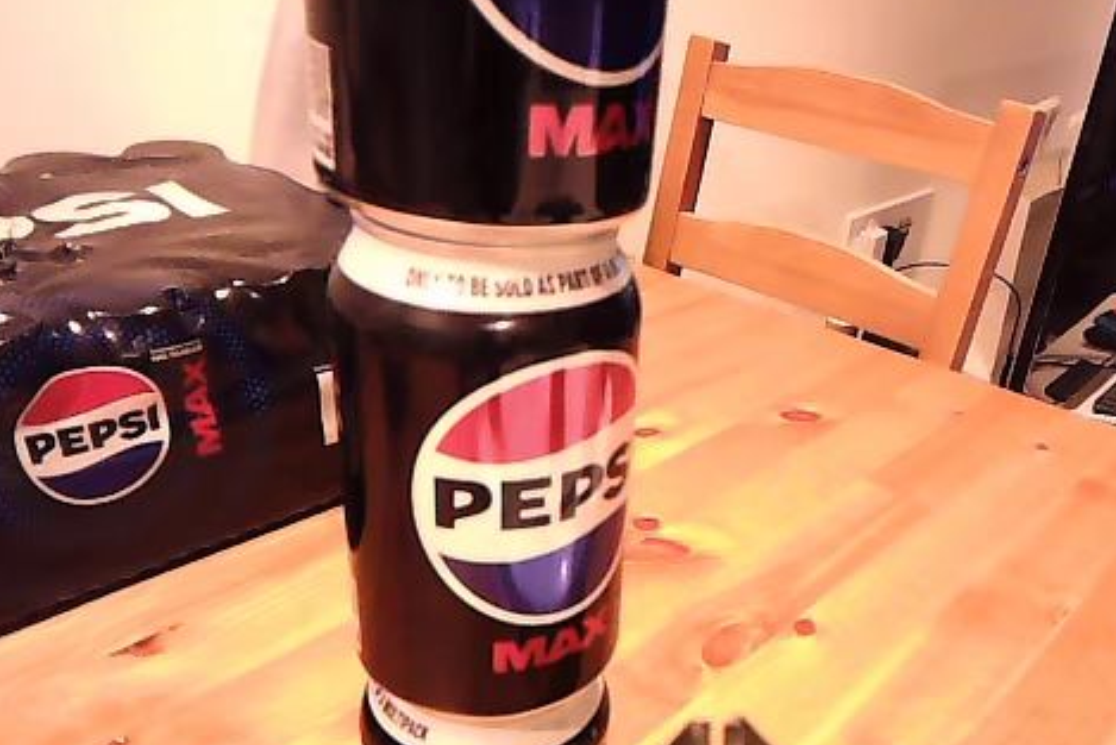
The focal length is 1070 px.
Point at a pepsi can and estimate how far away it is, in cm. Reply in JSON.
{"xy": [481, 65], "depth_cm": 17.5}
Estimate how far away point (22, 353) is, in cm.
40.7
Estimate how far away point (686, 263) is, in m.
1.018
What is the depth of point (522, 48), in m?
0.175
